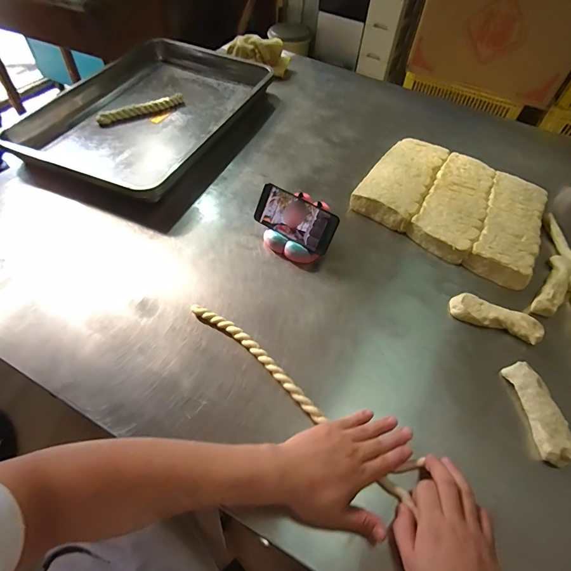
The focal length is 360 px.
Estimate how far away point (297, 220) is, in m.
0.645
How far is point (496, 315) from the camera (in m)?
0.578
